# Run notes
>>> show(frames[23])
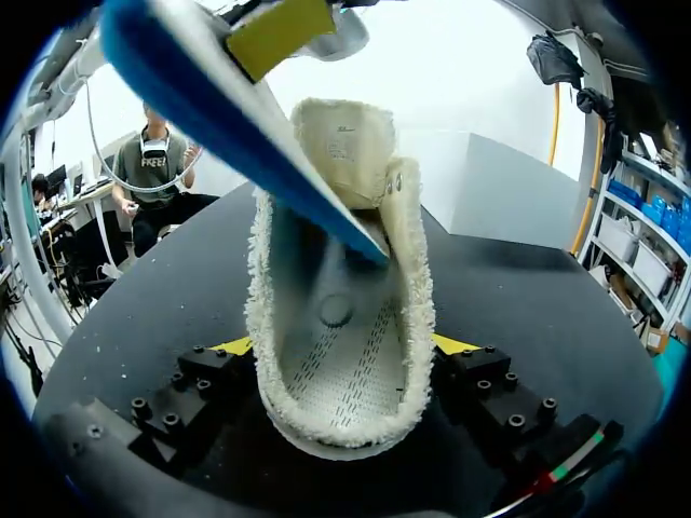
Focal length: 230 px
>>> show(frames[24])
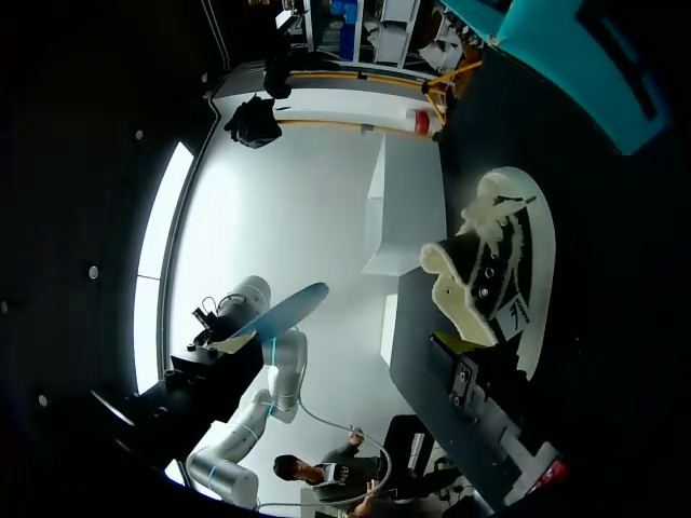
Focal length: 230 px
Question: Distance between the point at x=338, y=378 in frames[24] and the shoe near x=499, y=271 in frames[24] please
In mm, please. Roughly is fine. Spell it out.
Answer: one thousand six hundred forty-four millimetres

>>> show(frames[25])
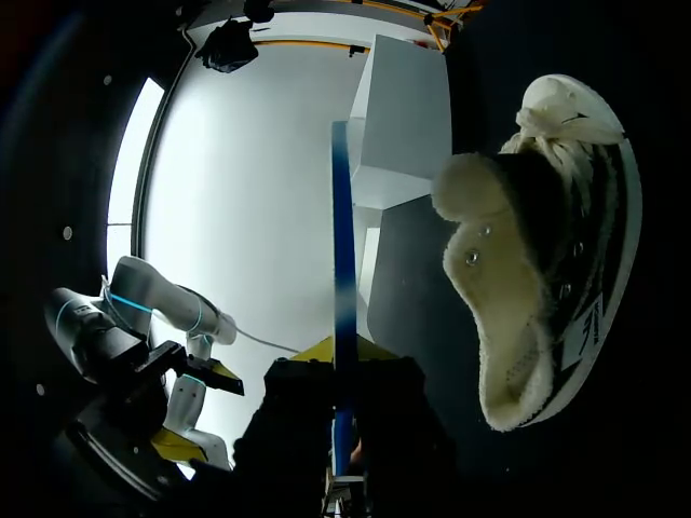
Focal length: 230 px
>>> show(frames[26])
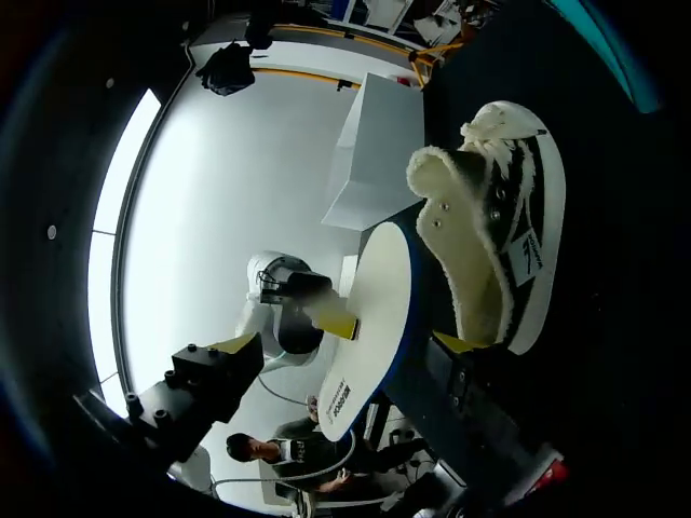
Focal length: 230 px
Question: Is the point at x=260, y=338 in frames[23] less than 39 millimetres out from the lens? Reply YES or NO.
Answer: NO

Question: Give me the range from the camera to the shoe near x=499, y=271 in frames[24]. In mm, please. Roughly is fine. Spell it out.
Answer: one hundred seventy millimetres

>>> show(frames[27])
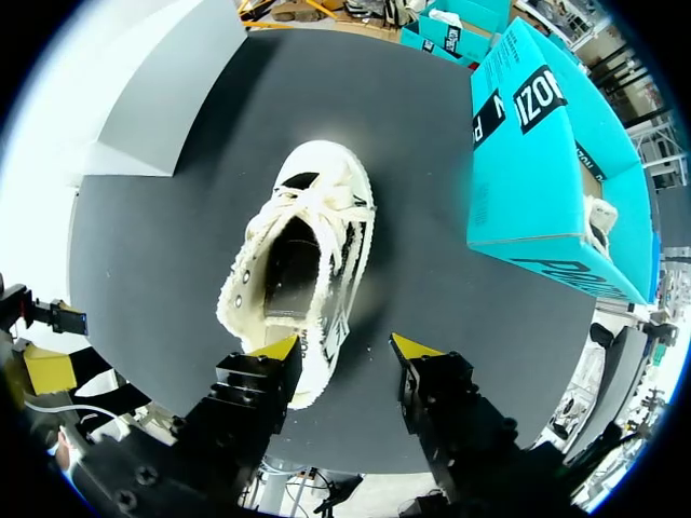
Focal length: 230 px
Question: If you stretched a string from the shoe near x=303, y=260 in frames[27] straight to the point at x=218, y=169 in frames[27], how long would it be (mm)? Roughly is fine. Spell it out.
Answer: one hundred seventy-six millimetres

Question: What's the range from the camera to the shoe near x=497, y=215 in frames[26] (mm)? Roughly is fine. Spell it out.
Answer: one hundred twenty-three millimetres

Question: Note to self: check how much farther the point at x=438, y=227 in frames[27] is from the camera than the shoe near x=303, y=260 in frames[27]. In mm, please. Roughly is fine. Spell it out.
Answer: seventy-one millimetres

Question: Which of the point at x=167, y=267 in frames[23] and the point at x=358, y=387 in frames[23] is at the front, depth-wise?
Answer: the point at x=358, y=387 in frames[23]

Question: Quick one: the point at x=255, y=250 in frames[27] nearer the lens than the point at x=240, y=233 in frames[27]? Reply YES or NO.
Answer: YES

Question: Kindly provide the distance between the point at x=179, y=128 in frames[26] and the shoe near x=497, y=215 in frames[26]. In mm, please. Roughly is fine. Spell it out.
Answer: two thousand two hundred eighty-eight millimetres

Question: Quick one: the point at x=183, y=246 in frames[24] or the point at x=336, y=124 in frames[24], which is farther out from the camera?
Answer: the point at x=183, y=246 in frames[24]

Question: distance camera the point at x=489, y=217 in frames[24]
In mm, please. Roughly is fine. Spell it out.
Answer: one hundred eighty-six millimetres

